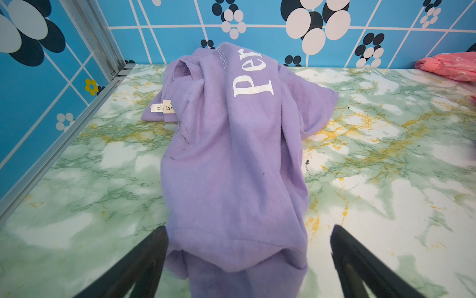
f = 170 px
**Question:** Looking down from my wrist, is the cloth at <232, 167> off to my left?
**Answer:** yes

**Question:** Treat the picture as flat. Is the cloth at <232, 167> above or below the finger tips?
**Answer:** The cloth at <232, 167> appears above the finger tips in the picture.

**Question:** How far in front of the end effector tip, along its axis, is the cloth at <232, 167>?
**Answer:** 6.5 centimeters from the fingertips.

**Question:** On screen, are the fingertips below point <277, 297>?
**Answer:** No.

